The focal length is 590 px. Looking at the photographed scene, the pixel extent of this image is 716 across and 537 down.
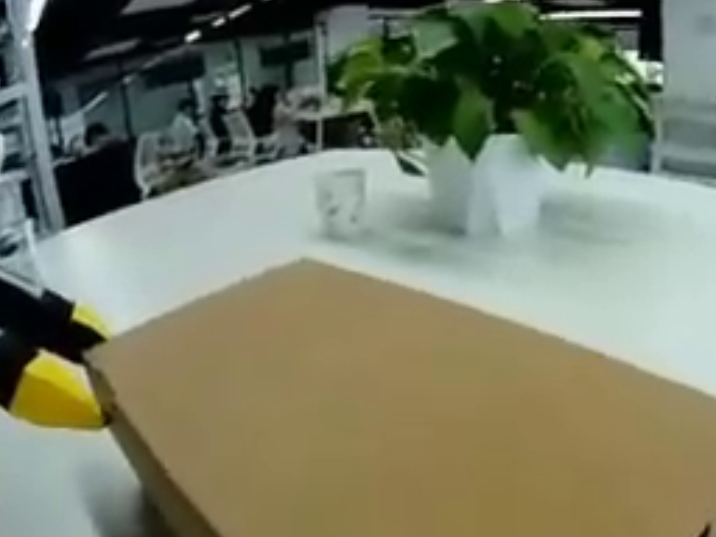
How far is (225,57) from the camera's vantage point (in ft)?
20.274

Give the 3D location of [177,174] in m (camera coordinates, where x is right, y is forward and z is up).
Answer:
(-1.663, 5.295, 0.928)

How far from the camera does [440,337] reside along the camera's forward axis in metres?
0.235

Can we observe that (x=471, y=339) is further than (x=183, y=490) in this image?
Yes

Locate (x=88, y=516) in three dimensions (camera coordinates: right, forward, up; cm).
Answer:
(-16.6, 30.5, -13.4)

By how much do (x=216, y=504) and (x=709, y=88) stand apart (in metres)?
5.763

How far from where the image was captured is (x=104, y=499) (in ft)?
1.044

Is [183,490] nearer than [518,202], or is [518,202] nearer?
[183,490]

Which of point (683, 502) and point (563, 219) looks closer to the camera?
point (683, 502)

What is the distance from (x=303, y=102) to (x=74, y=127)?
2329 millimetres

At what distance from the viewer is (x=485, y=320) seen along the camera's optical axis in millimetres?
243

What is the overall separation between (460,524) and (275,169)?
5.206 ft

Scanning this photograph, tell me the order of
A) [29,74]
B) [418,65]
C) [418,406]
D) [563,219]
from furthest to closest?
[29,74]
[563,219]
[418,65]
[418,406]

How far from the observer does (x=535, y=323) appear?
46.1 centimetres

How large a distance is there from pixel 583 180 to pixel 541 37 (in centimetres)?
48.4

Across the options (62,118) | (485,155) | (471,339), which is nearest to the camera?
(471,339)

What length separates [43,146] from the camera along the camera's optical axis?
6.159ft

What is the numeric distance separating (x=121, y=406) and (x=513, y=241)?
21.25 inches

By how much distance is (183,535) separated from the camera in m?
0.186

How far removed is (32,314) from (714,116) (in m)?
3.316

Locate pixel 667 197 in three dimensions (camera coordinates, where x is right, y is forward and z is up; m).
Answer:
(0.499, 0.890, 0.143)

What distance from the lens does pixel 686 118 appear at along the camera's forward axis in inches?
112.46

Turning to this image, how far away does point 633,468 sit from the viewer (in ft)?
0.454
